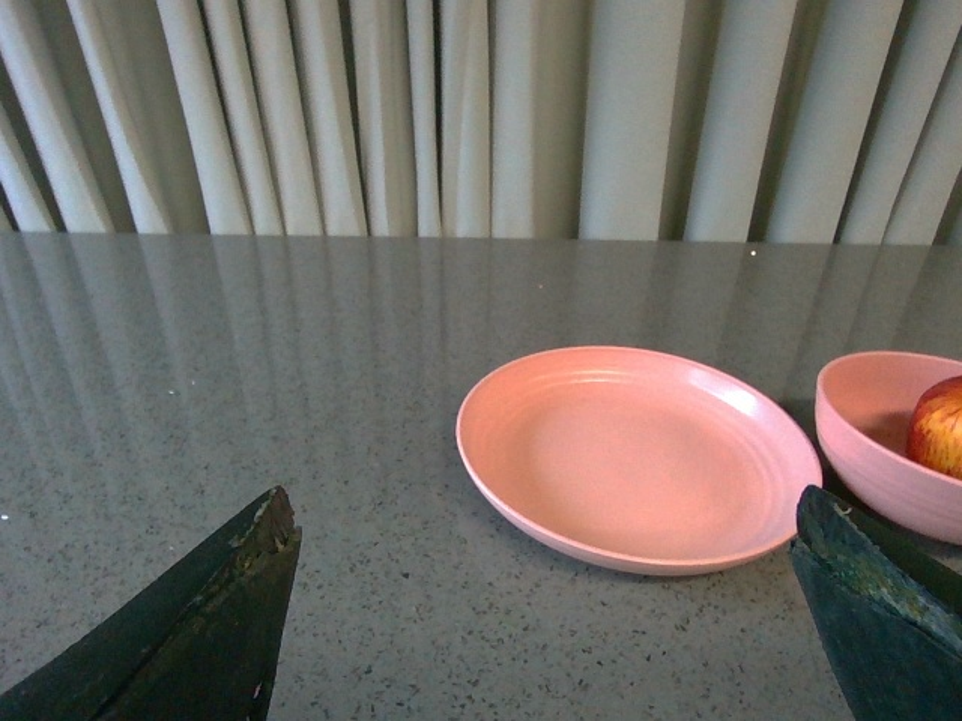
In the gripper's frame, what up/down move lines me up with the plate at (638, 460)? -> Down 5.9 inches.
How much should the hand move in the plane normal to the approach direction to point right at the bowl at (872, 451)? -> Right 6.8 inches, then down 4.0 inches.
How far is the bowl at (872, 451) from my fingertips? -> About 9.6 inches.
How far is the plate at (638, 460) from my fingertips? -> About 10.3 inches.
